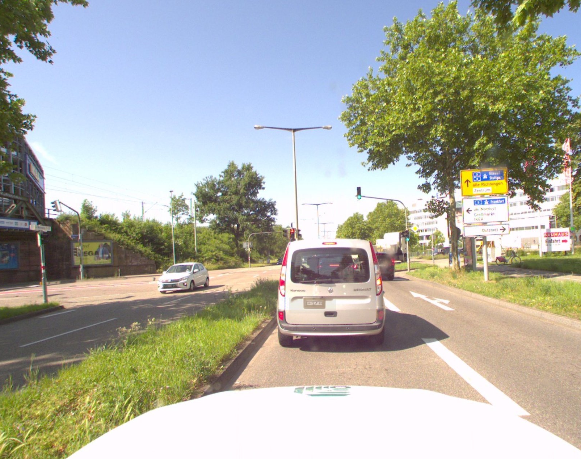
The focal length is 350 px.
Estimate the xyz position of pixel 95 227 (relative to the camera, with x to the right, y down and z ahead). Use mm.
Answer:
(-22474, -152, 42986)

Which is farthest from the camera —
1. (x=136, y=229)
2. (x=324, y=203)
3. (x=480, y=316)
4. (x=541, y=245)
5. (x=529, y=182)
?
(x=324, y=203)

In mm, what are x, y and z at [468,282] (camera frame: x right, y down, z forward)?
(7421, 2166, 13872)

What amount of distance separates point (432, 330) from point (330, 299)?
255 centimetres

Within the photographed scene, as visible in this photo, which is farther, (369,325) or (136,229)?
(136,229)

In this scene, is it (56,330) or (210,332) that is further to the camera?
(56,330)

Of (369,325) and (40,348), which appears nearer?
(369,325)

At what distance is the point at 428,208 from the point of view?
1901cm

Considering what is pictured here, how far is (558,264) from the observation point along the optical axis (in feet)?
68.1

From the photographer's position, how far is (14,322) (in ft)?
37.2

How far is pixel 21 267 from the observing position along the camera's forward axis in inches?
1503

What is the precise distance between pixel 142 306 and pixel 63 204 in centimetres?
2002

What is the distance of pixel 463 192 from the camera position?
15010 mm

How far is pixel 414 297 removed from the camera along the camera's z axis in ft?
38.1

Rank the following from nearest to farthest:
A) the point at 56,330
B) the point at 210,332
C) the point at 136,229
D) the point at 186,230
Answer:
1. the point at 210,332
2. the point at 56,330
3. the point at 136,229
4. the point at 186,230

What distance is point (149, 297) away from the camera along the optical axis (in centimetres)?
1638

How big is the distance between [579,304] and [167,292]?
17067mm

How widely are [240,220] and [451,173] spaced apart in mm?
50264

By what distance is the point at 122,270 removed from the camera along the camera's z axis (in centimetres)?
4213

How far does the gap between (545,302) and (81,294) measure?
22765mm

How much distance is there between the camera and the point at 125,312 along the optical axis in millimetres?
11753

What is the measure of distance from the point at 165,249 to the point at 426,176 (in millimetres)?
36882

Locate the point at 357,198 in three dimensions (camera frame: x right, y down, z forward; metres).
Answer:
(4.66, -2.03, 23.77)
